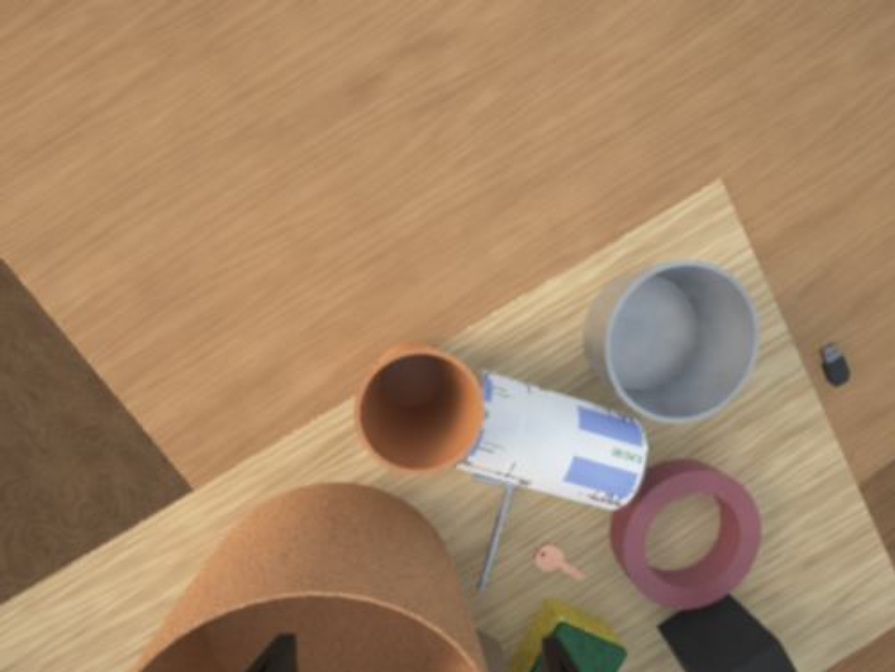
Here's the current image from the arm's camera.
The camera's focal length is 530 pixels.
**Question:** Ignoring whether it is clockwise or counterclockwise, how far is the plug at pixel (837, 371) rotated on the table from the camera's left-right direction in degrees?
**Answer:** 63

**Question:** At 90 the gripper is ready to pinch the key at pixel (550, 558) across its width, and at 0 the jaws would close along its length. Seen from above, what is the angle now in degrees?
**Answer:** 35

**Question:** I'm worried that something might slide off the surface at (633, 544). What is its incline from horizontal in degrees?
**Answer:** 2

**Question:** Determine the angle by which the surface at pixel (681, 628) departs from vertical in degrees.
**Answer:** 0

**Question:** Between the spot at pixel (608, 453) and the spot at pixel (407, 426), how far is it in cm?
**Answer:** 12.7

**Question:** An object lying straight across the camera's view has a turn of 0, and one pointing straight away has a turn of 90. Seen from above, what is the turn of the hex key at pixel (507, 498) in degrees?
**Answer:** 75

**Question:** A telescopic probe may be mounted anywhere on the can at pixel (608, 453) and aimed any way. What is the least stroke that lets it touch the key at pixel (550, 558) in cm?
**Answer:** 5.5

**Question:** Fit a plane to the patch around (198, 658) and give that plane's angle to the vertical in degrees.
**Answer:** 4

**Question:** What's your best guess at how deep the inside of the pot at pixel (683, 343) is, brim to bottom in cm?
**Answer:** 5.3

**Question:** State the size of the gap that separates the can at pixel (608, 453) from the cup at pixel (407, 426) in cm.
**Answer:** 0.4

